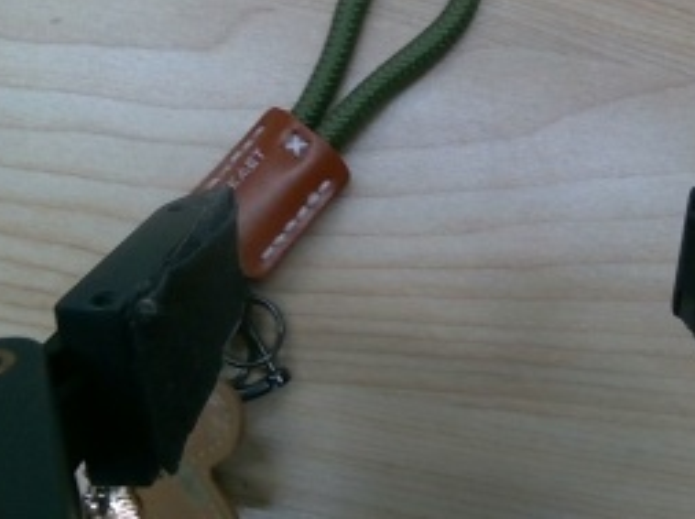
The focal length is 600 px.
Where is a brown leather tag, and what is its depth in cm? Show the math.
Pixel: (284, 171)
Endpoints: (230, 155), (306, 226)
Apparent size = sqrt((306 - 230)**2 + (226 - 155)**2) = 104 px
Actual size ~ 2.3 cm
Depth = focal length * actual size / apparent size = 600 * 2.3 / 104 = 13.3 cm
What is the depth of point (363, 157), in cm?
14.2
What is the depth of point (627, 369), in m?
0.138
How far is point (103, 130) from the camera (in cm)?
14.1
